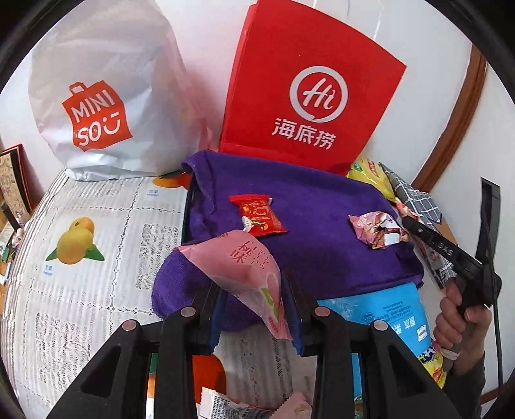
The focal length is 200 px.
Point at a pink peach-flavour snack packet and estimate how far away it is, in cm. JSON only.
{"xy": [238, 267], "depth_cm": 8.9}
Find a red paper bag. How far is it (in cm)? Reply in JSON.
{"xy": [309, 90], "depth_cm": 20.7}
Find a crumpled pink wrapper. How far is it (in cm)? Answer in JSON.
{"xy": [377, 229], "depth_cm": 24.2}
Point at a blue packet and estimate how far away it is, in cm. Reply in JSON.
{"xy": [386, 309], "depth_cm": 13.3}
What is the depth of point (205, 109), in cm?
30.7
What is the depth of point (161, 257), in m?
0.182
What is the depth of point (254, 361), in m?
0.141
